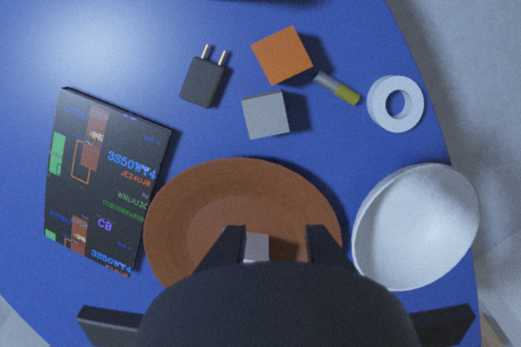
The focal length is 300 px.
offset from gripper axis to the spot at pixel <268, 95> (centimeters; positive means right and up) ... [-0.6, 2.3]
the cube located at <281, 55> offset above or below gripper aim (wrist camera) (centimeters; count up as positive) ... 6.0
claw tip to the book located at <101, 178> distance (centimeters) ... 29.0
